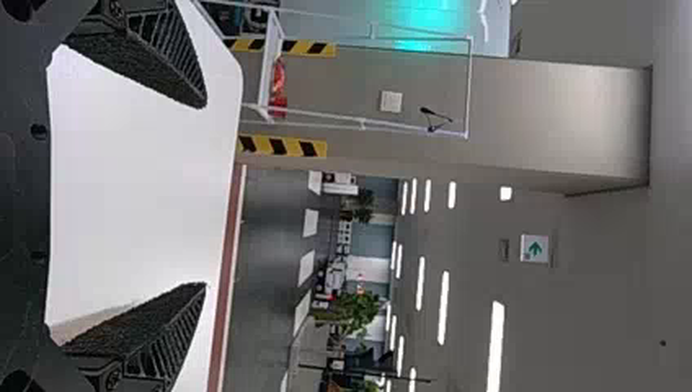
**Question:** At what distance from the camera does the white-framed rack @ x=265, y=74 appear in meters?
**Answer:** 1.82

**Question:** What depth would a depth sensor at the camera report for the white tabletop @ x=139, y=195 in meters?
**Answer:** 0.38

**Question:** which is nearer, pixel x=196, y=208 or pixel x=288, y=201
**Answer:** pixel x=196, y=208

